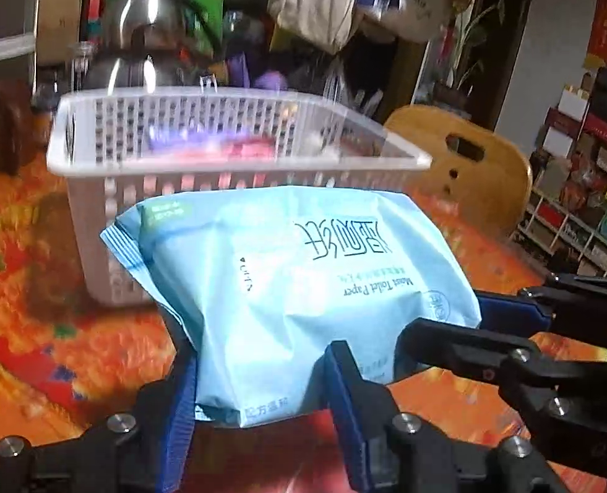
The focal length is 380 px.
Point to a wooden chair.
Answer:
(472,164)

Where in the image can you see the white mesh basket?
[237,133]

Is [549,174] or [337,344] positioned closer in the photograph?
[337,344]

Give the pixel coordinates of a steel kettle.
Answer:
[138,34]

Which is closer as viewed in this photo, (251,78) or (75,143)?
(75,143)

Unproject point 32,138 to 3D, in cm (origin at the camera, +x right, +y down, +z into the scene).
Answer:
(-37.0, -15.3, 41.4)

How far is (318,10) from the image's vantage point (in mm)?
818

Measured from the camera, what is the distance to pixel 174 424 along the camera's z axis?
0.079 meters

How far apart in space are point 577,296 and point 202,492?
216mm

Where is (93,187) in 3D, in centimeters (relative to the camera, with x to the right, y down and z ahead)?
(-11.5, -3.4, 18.6)

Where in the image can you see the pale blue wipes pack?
(299, 287)

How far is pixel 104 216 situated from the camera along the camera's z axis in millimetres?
201

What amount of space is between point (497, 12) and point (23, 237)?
2.521 metres

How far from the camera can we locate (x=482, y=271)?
0.437 m

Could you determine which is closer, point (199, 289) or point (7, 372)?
point (199, 289)

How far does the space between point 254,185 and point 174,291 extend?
127 millimetres

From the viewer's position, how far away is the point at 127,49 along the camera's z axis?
39.6cm

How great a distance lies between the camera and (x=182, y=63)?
1.482ft

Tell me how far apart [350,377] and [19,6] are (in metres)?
0.645

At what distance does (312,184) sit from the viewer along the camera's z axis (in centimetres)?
26.0

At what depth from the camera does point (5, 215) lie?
0.314m
